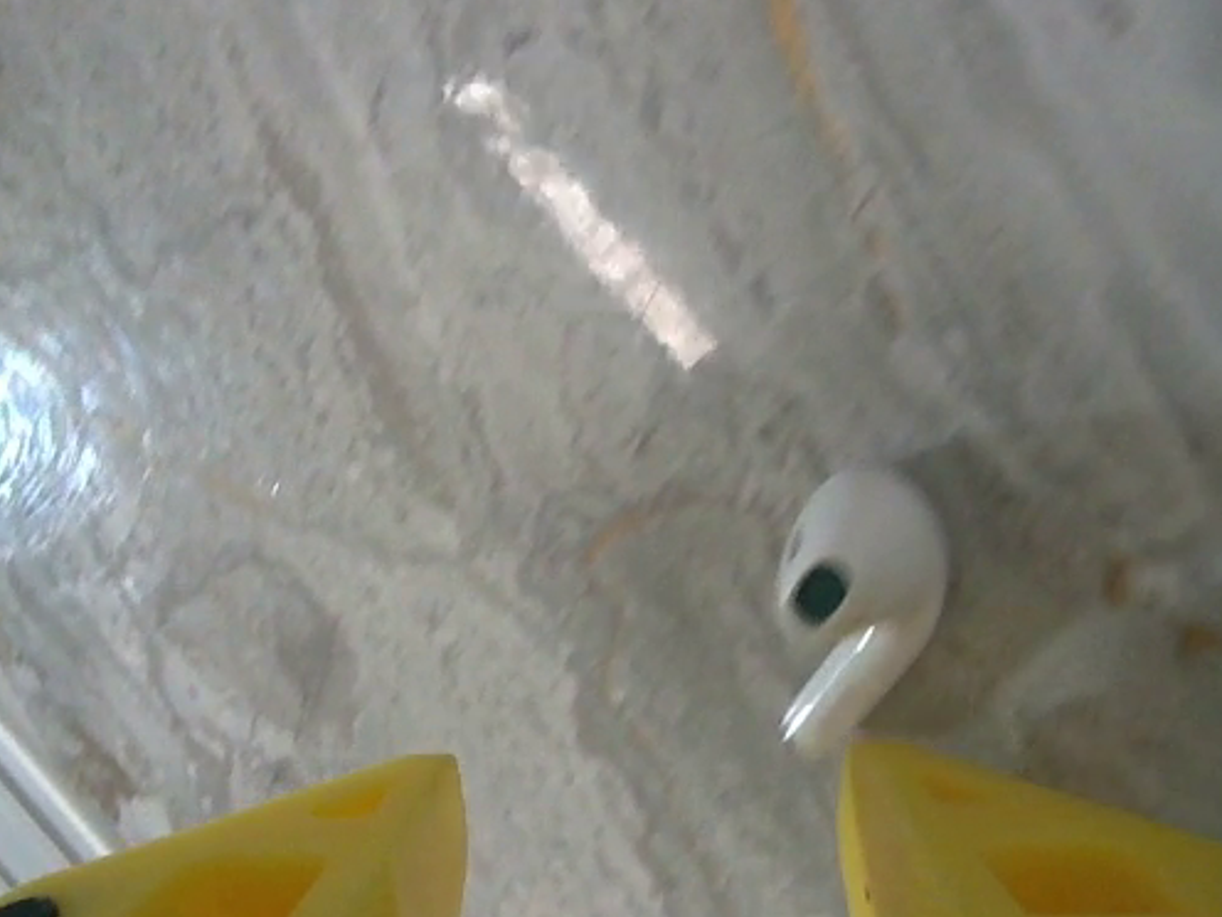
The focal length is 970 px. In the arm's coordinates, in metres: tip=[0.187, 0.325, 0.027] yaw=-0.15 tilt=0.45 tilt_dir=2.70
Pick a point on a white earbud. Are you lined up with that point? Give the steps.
White earbud: at (858, 590)
Where the gripper would land: (706, 713)
Error right in the picture ~ 0.017 m
Error up in the picture ~ 0.022 m
Picture right, in the arm's axes = (cos(yaw), sin(yaw)) = (cos(-0.15), sin(-0.15)) = (0.989, -0.149)
Picture up, in the arm's axes = (-sin(yaw), cos(yaw)) = (0.149, 0.989)
Move = error right * picture right + error up * picture up = 0.017 * (0.989, -0.149) + 0.022 * (0.149, 0.989) = (0.020, 0.019) m
New position = tip + move = (0.187, 0.325) + (0.020, 0.019) = (0.207, 0.344) m
Length of the move = sqrt(0.020**2 + 0.019**2) = 0.028 m
Lined up (within 0.02 m)? 0.028 >= 0.02, so no
